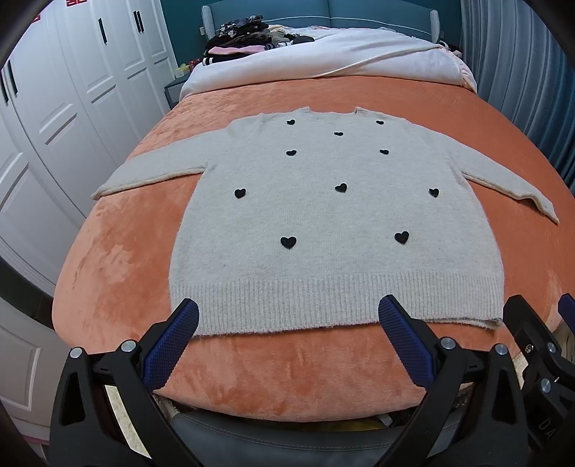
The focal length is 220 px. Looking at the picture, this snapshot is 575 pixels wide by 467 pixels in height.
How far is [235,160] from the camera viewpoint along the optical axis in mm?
396

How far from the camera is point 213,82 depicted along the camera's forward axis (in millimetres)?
763

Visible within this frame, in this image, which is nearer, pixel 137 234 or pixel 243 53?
pixel 137 234

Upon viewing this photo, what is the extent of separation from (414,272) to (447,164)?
10.68 inches

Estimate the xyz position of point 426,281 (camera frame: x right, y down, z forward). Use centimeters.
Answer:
(16.4, 5.6, 22.0)

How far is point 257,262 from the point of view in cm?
26.2

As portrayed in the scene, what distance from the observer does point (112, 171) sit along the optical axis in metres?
0.974

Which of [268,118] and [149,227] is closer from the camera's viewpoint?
[149,227]

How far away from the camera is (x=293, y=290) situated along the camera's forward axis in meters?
0.238

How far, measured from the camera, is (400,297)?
0.215 metres

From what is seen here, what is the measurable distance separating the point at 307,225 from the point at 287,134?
0.835ft

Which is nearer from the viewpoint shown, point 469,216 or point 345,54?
point 469,216

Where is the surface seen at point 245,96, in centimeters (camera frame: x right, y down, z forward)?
(-15.2, -49.5, 67.6)

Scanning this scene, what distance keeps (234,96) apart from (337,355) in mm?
841

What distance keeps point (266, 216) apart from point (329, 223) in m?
0.087

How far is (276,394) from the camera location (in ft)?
0.594

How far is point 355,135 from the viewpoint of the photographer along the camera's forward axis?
0.418 metres

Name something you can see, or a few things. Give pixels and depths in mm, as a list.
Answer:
- bed (119, 259): 292 mm
- sweater (334, 223): 286 mm
